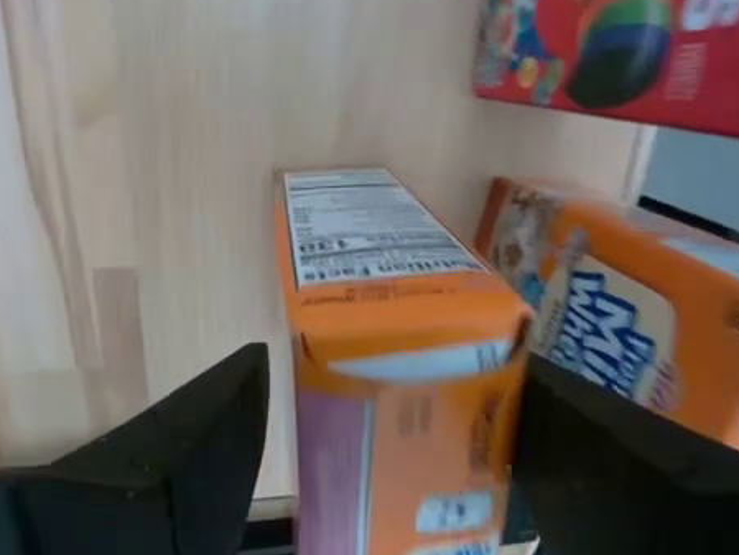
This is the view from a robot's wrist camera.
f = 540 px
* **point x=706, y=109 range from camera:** 10.7 cm
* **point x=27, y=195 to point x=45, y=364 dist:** 8.1 cm
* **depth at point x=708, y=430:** 11.9 cm
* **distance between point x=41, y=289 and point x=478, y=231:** 18.9 cm
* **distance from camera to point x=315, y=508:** 9.1 cm
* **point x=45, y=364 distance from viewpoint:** 23.8 cm
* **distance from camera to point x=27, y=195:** 20.8 cm
